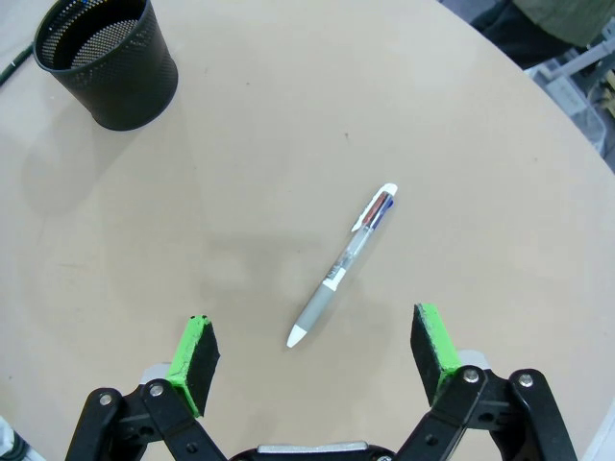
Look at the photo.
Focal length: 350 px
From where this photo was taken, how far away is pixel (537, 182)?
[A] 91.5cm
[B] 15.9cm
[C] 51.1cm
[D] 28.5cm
[D] 28.5cm
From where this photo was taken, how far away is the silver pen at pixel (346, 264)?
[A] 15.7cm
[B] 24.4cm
[B] 24.4cm
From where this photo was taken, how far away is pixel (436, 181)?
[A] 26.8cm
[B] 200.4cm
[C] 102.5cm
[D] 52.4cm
[A] 26.8cm
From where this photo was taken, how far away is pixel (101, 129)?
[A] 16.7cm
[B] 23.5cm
[B] 23.5cm
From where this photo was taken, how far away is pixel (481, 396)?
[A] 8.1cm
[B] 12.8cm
[A] 8.1cm
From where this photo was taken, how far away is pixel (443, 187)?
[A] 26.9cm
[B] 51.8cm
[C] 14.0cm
[A] 26.9cm
